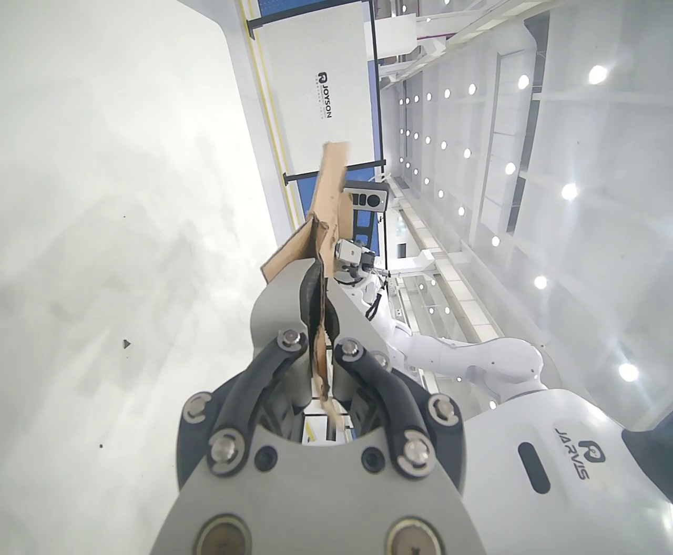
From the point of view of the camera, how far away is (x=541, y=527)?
280 mm

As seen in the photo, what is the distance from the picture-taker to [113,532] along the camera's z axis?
0.176 m

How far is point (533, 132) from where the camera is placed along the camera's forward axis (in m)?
3.812

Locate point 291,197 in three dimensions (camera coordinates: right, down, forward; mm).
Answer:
(-382, -1058, 3150)

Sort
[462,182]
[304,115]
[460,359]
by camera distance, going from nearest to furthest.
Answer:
[460,359] < [304,115] < [462,182]

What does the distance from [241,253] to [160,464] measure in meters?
0.330

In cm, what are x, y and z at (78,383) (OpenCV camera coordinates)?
(-18.1, 7.5, 17.5)

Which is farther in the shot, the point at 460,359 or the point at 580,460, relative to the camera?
the point at 460,359

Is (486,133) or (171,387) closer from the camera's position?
(171,387)

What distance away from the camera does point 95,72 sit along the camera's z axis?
198 mm

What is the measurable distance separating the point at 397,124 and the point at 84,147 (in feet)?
26.944

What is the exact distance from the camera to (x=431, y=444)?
0.210 ft

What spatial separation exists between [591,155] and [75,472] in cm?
502.8

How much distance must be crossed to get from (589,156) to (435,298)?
379.2 cm

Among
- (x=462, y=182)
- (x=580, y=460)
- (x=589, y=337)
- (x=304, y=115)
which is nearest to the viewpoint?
(x=580, y=460)

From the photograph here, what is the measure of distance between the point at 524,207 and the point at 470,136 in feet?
6.890

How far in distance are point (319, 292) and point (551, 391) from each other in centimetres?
54.6

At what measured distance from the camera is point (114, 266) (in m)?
0.216

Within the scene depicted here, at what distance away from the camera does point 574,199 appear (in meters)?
3.317

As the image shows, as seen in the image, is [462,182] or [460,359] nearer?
[460,359]

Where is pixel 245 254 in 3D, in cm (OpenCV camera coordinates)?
(-14.7, -5.4, 48.5)

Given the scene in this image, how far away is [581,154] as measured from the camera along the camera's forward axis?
3.119 m

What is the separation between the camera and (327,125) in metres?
2.616
